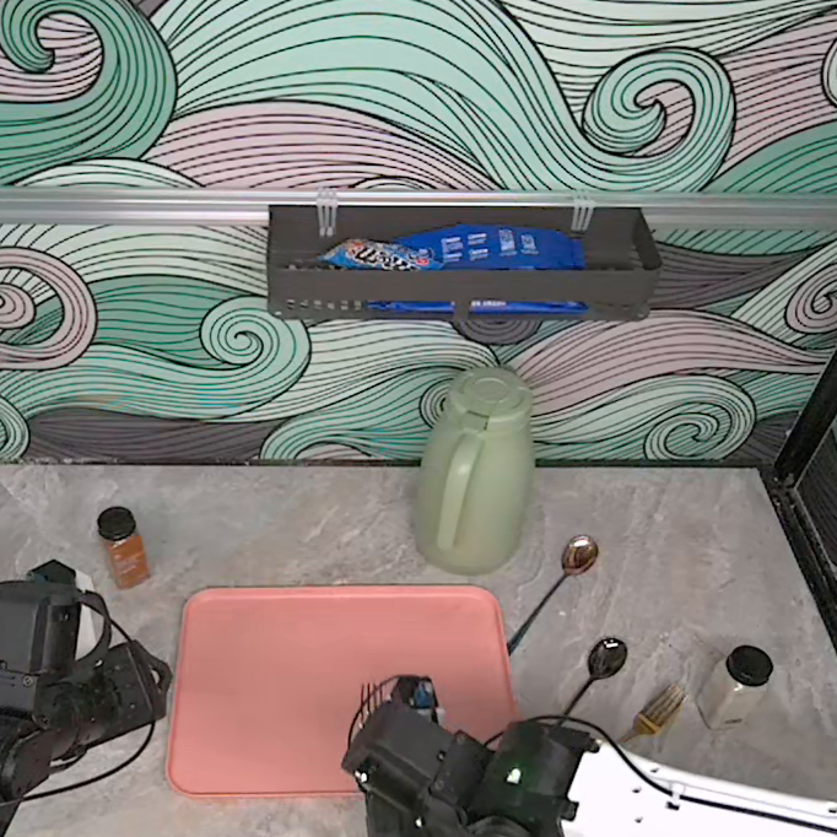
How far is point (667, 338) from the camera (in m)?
1.12
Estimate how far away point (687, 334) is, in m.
1.12
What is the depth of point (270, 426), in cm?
122.6
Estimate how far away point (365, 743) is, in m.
0.61
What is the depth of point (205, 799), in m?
0.92
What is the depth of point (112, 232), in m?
1.02
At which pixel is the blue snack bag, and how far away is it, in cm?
(454, 247), 94.3 cm
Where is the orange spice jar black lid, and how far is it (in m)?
(117, 523), 1.040 m
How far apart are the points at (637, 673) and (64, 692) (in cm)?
67.2
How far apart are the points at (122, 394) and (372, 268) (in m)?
0.45
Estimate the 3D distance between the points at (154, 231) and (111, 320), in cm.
13.9
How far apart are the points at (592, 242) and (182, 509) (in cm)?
60.6
